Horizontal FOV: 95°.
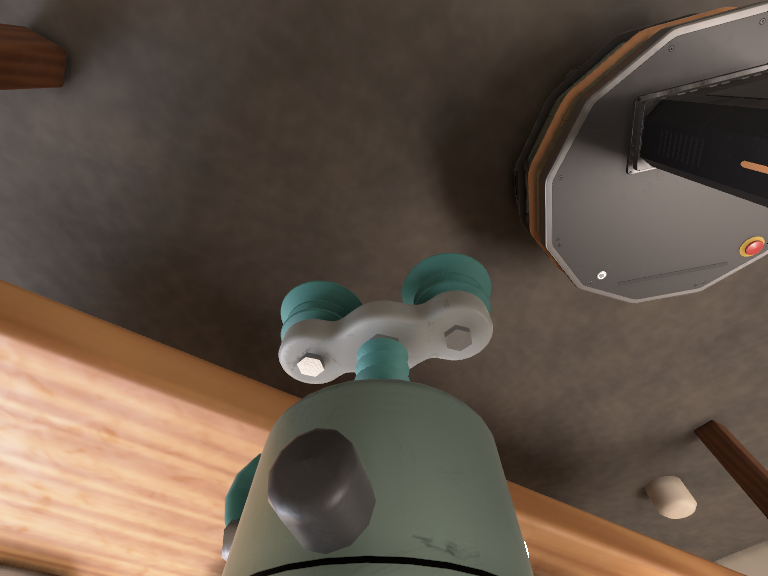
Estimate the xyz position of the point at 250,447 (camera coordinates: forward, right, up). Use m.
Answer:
(0.349, -0.133, -0.159)

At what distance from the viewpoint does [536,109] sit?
0.85 m

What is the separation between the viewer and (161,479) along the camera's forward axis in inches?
14.98

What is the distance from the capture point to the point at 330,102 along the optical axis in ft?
2.78

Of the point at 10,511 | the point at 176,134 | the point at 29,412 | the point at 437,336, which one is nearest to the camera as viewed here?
the point at 437,336

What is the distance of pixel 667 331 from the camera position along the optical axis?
3.930ft

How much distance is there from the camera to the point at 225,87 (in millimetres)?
832

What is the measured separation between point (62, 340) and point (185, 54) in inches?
31.03

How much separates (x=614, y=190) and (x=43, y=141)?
1.36 metres

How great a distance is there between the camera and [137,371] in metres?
0.31

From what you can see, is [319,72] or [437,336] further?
[319,72]

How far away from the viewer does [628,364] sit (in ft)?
4.19

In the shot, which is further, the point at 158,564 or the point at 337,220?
the point at 337,220

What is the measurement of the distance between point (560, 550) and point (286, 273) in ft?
3.01

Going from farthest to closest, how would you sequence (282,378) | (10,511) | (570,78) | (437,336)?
(282,378) > (570,78) > (10,511) > (437,336)

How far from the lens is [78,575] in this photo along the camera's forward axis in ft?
1.68

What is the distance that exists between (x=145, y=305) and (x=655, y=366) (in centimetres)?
179.9

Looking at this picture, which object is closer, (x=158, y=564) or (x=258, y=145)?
(x=158, y=564)

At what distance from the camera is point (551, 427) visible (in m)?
1.47

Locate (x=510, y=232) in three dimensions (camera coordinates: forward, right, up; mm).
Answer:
(1016, 366, 161)

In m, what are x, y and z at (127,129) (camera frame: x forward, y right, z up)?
(0.882, -0.644, 0.398)

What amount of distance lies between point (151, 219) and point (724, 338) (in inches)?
74.33

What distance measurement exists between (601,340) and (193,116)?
1412 mm
